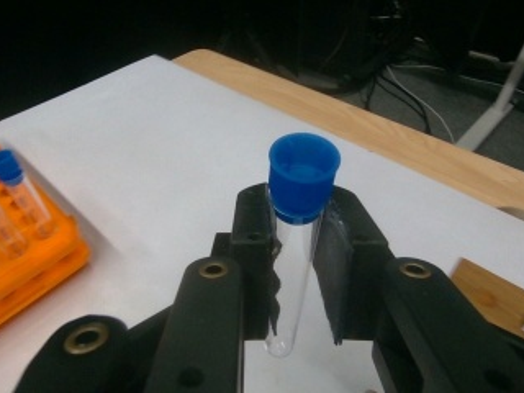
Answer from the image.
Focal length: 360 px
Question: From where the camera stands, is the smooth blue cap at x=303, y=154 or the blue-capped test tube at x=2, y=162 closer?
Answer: The smooth blue cap.

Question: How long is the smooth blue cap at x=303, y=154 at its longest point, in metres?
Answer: 0.018 m.

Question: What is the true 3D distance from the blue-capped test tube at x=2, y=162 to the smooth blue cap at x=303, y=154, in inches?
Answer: 8.7 in.

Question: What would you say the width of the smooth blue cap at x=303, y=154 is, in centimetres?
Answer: 1.2 cm.

